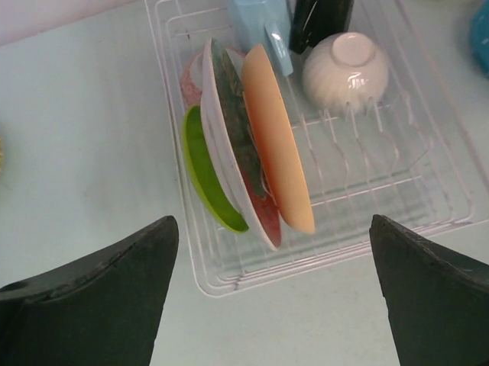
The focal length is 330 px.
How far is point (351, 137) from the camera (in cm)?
46.6
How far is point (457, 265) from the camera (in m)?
0.088
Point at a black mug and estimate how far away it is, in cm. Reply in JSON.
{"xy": [318, 19], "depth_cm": 41.6}
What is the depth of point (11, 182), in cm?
43.6
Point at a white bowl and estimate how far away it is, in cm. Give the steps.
Location: (345, 72)
Edge pixels: (302, 72), (388, 72)
Apparent span = 388 - 302 = 86 px
Actual span ≈ 11.0 cm
Depth = focal length * actual span / apparent span = 330 * 11.0 / 86 = 42.2 cm
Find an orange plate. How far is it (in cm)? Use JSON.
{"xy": [276, 137], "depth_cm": 25.3}
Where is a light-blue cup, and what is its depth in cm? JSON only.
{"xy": [261, 27], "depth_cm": 39.4}
